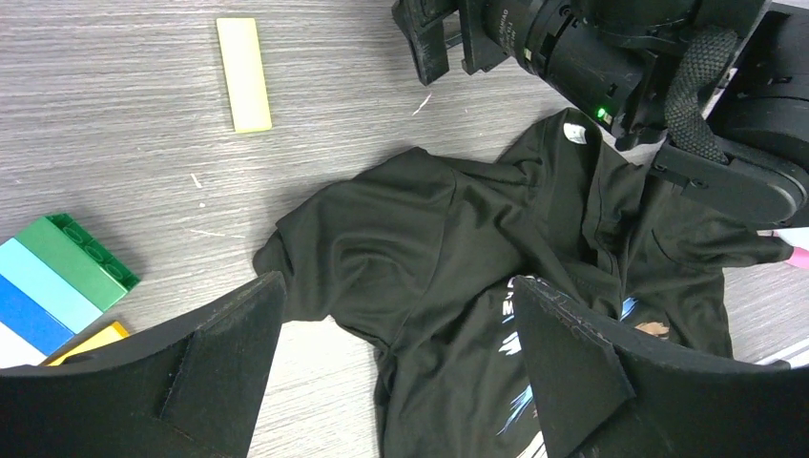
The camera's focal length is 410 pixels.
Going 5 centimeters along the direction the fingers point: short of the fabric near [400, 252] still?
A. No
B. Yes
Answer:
B.
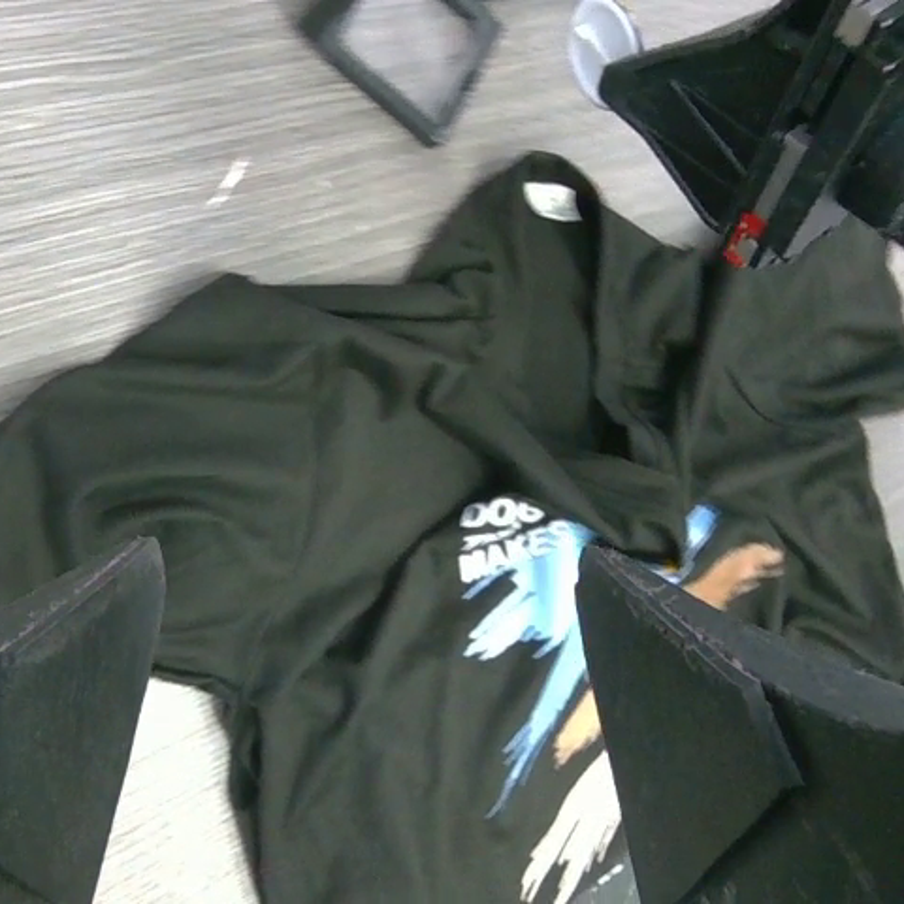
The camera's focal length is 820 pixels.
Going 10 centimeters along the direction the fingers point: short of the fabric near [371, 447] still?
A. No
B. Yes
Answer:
B.
